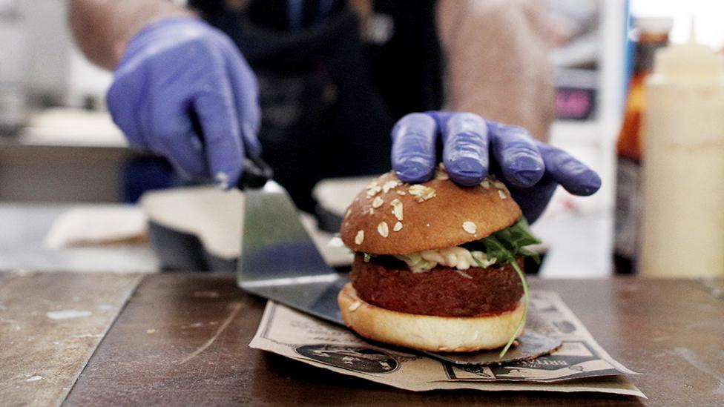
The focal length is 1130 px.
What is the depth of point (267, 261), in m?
0.80
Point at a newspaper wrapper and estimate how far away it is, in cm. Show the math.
Location: (445, 374)
Opposite edges: (249, 345), (632, 371)
Span in pixels = sqrt((632 - 249)^2 + (371 - 345)^2) = 384 px
Actual span ≈ 21.9 cm
Distance from the camera = focal length * actual span / span in pixels = 1130 * 21.9 / 384 = 64.4 cm
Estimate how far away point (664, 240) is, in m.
0.87
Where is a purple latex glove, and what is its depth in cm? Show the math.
Location: (488, 156)
Opposite edges: (393, 134), (599, 184)
Span in pixels = sqrt((599 - 393)^2 + (184 - 134)^2) = 212 px
Actual span ≈ 12.9 cm
Distance from the camera = focal length * actual span / span in pixels = 1130 * 12.9 / 212 = 68.8 cm
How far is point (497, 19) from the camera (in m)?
1.06
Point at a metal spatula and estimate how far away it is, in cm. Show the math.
Location: (282, 250)
Opposite edges: (244, 166), (331, 322)
Span in pixels = sqrt((331 - 244)^2 + (322 - 166)^2) = 179 px
Actual span ≈ 12.6 cm
Distance from the camera = focal length * actual span / span in pixels = 1130 * 12.6 / 179 = 79.5 cm
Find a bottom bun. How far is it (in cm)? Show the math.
Location: (427, 326)
Opposite edges: (343, 317), (512, 335)
Span in pixels = sqrt((512 - 343)^2 + (335 - 317)^2) = 170 px
Actual span ≈ 9.9 cm
Distance from the camera = focal length * actual span / span in pixels = 1130 * 9.9 / 170 = 65.8 cm
